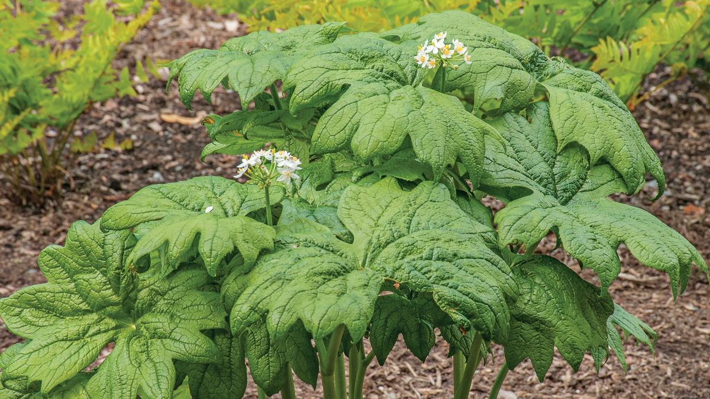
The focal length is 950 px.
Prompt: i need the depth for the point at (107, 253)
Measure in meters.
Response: 1.085 meters

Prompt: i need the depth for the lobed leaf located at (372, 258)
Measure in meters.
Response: 1.015 meters

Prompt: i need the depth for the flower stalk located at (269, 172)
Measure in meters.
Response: 1.029 meters

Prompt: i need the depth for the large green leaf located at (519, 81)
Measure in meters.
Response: 1.146 meters

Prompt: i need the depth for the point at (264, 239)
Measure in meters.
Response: 0.981 meters

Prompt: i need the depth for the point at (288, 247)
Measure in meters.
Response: 0.997 meters

